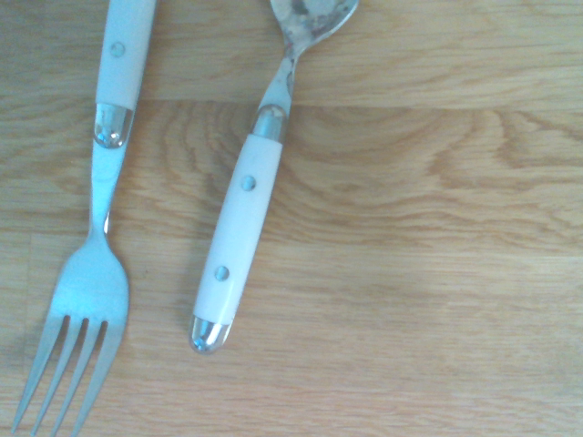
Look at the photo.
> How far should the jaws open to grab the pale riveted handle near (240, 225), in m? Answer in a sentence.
The pale riveted handle near (240, 225) measures 0.015m across.
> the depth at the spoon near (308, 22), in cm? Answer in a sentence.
The spoon near (308, 22) appears at a camera distance of 19.7cm.
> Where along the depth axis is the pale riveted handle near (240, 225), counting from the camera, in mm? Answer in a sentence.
Along the camera's viewing axis, the pale riveted handle near (240, 225) is 186mm out.
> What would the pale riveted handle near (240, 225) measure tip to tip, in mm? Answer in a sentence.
The object referred to as the pale riveted handle near (240, 225) is roughly 64mm long.
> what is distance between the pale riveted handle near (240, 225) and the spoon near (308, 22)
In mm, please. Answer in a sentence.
A string stretched from the pale riveted handle near (240, 225) to the spoon near (308, 22) would measure 77mm.
